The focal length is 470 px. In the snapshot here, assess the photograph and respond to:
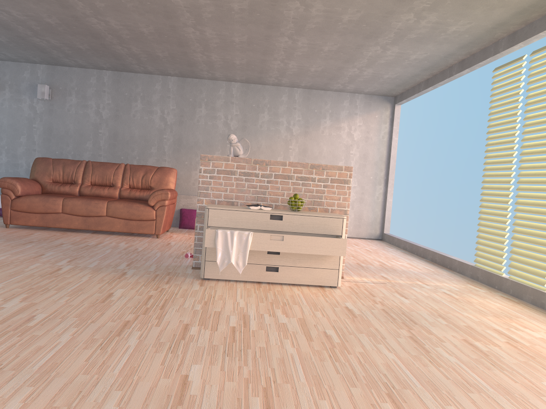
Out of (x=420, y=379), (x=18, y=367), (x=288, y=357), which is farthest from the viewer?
(x=288, y=357)

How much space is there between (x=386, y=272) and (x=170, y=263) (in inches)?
87.5

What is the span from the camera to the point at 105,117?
7.77 m

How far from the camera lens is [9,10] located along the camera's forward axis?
16.7 ft

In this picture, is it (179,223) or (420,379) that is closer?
(420,379)

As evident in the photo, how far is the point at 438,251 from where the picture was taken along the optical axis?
19.7 feet

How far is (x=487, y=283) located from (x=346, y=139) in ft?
13.0

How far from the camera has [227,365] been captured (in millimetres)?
2158

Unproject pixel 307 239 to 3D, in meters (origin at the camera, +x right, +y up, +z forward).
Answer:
(0.28, -0.28, 3.73)

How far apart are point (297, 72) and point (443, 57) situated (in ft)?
6.91

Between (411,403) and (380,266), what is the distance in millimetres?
3486

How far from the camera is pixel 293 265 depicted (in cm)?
395

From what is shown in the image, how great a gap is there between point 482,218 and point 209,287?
300 centimetres

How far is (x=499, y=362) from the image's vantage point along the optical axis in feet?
8.12

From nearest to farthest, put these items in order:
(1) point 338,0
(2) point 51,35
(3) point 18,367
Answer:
(3) point 18,367, (1) point 338,0, (2) point 51,35

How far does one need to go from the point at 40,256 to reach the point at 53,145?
3964 millimetres

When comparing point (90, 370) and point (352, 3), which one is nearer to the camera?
point (90, 370)

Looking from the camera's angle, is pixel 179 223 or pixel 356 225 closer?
pixel 179 223

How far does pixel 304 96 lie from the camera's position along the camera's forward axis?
7972mm

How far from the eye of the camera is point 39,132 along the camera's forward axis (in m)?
7.72

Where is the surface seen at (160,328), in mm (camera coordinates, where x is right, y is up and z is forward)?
(-619, -683, 2606)

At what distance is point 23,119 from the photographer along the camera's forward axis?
25.2 ft

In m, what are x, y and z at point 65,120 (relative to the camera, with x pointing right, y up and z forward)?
(-3.40, 1.38, 7.73)
